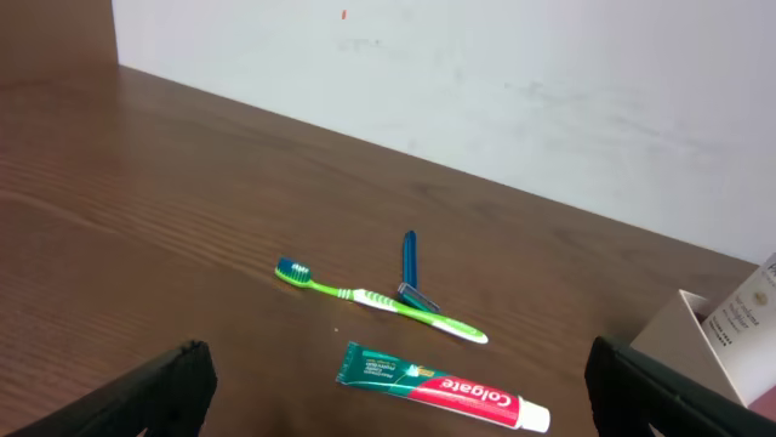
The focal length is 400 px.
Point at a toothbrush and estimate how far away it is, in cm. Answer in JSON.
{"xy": [292, 272], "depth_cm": 32.8}
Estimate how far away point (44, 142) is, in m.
0.410
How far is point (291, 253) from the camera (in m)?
0.363
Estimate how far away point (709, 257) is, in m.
0.581
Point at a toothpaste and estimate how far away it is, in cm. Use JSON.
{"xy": [372, 370], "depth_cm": 26.8}
